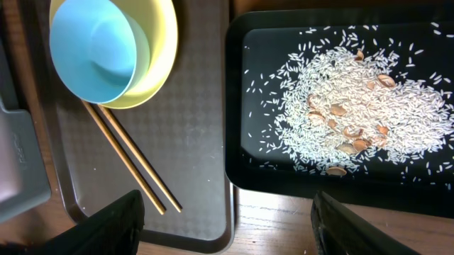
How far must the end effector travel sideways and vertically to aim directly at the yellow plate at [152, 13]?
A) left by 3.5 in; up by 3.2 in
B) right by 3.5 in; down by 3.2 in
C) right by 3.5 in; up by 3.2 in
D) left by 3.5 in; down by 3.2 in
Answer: A
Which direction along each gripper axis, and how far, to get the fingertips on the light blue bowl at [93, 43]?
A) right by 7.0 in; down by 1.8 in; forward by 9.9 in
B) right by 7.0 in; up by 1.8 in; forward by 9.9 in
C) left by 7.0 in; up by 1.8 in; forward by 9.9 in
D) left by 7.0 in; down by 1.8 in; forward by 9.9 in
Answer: C
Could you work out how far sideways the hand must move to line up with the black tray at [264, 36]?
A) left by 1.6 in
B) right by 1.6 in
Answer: B
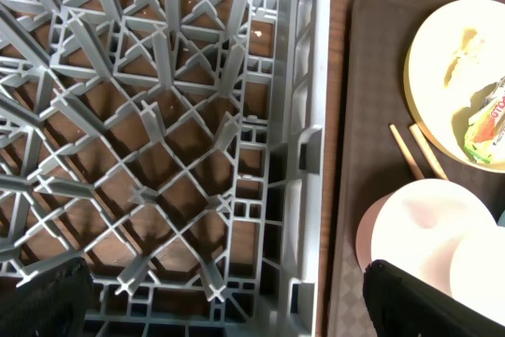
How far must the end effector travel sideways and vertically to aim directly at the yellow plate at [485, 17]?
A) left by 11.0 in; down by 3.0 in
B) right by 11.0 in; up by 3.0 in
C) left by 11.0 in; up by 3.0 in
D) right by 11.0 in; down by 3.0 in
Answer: B
